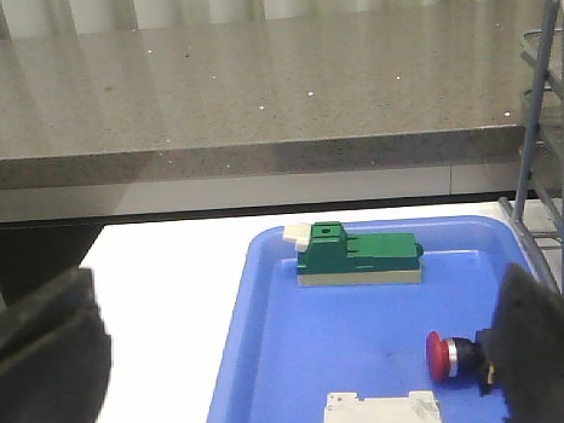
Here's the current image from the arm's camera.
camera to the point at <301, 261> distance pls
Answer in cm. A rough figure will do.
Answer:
57 centimeters
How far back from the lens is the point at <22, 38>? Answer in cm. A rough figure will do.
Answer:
129 centimeters
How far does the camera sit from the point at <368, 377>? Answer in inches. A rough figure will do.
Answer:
19 inches
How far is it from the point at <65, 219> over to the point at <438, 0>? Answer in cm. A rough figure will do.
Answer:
85 centimeters
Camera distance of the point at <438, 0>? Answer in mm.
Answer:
1186 millimeters
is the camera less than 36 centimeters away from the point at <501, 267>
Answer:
No
